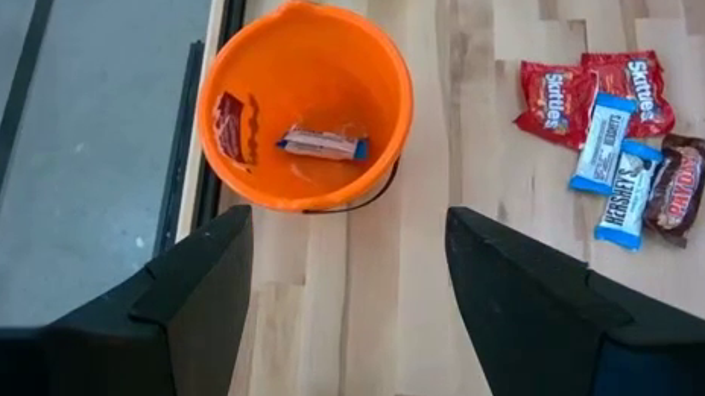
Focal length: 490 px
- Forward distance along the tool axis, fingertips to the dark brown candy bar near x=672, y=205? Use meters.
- Still 0.271 m.
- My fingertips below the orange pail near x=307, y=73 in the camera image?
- Yep.
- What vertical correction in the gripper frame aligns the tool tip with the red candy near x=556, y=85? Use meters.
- The up/down move of the end effector in its own frame that lines it up with the red candy near x=556, y=85 is 0.053 m down.
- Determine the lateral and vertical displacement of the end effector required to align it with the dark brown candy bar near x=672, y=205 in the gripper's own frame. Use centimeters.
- It's 29.6 cm to the right and 13.5 cm down.
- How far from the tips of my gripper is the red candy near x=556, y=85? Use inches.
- The gap is 16.7 in.
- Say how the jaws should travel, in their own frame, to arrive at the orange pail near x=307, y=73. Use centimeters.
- In the gripper's own frame, the offset from the fingertips to the orange pail near x=307, y=73 is 1.1 cm to the left, 4.4 cm down and 36.6 cm forward.
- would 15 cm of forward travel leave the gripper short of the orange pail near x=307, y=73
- yep
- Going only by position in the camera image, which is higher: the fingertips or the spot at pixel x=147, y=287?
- In the camera image, the fingertips appear higher than the spot at pixel x=147, y=287.
